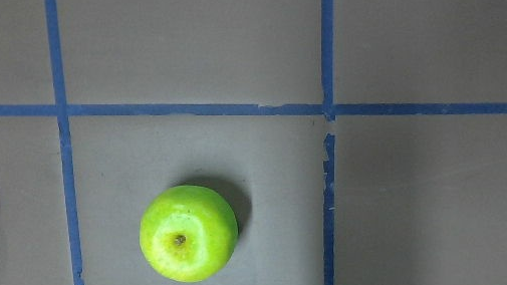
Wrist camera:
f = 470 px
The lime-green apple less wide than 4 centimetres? No
